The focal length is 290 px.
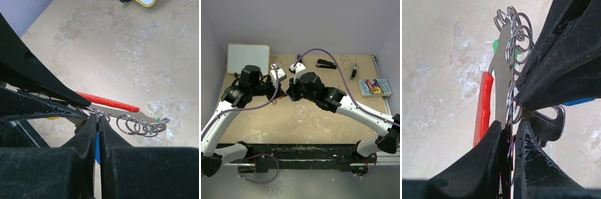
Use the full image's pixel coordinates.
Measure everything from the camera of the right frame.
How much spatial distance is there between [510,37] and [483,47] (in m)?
0.28

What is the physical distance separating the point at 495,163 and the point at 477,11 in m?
0.39

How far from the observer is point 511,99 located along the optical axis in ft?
0.49

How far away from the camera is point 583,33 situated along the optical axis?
84 mm

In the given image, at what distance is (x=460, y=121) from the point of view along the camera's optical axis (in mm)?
429

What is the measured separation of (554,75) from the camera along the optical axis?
10.7cm

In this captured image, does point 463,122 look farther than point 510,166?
Yes

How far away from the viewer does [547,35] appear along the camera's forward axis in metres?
0.11

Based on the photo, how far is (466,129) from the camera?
1.402 ft

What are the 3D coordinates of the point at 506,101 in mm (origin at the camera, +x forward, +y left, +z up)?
(154, -3, -1)

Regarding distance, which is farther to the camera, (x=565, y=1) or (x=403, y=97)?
(x=403, y=97)

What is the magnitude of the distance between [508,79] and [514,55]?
1.4 cm

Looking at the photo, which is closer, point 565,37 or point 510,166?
point 565,37

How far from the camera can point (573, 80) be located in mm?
116

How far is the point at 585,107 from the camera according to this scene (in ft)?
1.38

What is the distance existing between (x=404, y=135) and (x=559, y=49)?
1.230 ft

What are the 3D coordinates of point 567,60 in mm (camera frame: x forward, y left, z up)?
(95, -22, 13)

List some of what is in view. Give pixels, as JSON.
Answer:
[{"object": "red keyring", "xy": [483, 107]}]
